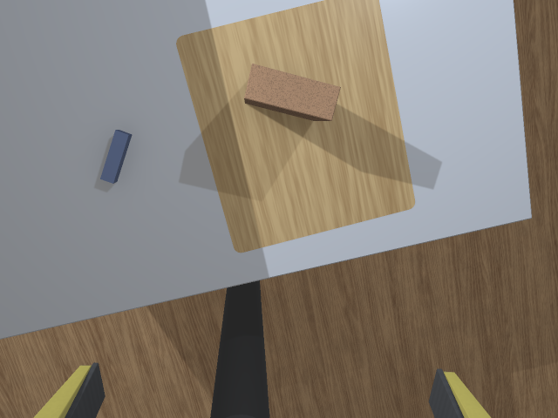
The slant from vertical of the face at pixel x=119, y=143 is 90°.
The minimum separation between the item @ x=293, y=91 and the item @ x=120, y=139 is 142 mm.
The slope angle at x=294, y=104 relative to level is 0°.
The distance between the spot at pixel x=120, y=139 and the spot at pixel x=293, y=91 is 225 mm.
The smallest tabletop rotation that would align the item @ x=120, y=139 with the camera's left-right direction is 69°.
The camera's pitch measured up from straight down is 12°.
